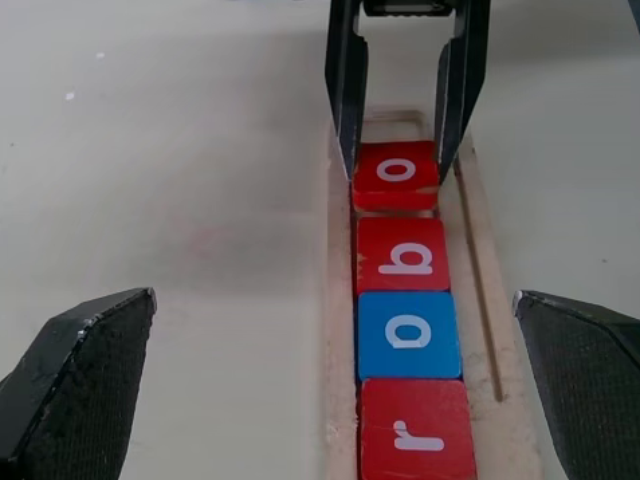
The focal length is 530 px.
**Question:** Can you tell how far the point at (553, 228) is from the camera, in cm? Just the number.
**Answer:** 19.8

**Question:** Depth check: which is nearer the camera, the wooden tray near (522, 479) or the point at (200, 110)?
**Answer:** wooden tray near (522, 479)

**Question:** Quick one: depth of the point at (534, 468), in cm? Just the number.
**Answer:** 14.4

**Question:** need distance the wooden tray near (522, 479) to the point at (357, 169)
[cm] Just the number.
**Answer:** 11.7

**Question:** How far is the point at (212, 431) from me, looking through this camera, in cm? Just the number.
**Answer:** 16.0

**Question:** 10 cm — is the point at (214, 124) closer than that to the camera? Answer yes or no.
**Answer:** no

